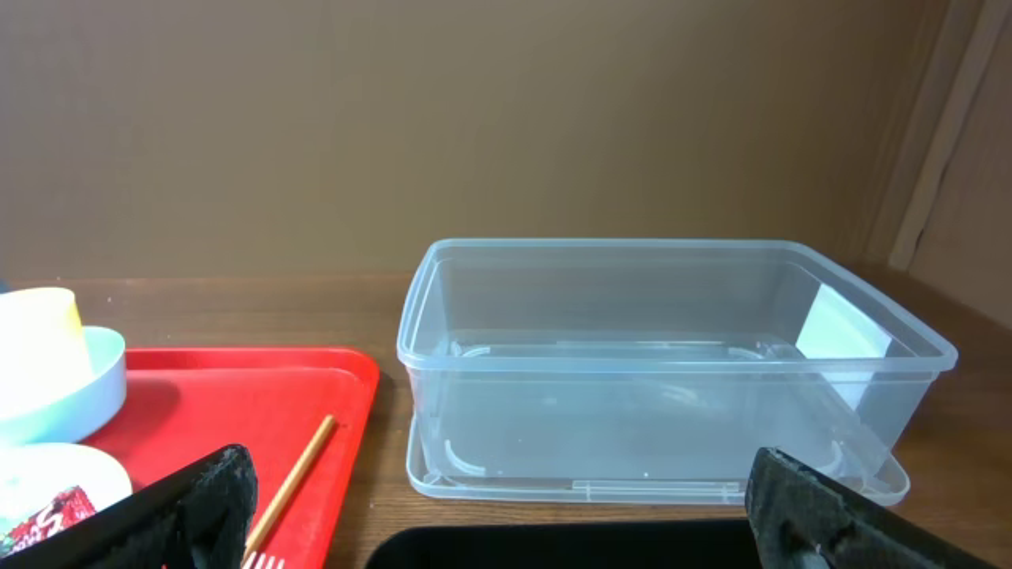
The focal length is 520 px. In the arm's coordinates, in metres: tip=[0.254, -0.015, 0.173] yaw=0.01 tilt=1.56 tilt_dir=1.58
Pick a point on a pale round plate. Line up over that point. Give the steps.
Pale round plate: at (51, 467)
Going straight down, the gripper lands: below the image
Error right in the image ≈ -0.283 m
Error up in the image ≈ 0.167 m
Image right, in the arm's axes = (cos(yaw), sin(yaw)) = (cos(0.01), sin(0.01)) = (1.000, 0.010)
Image up, in the arm's axes = (-sin(yaw), cos(yaw)) = (-0.010, 1.000)
Move = error right * image right + error up * image up = -0.283 * (1.000, 0.010) + 0.167 * (-0.010, 1.000) = (-0.285, 0.164) m
Goal = tip + move = (0.254, -0.015) + (-0.285, 0.164) = (-0.031, 0.149) m
Length of the move = sqrt((-0.285)^2 + 0.164^2) = 0.329 m
Lined up to begin with (within 0.02 m)? 0.329 >= 0.02, so no
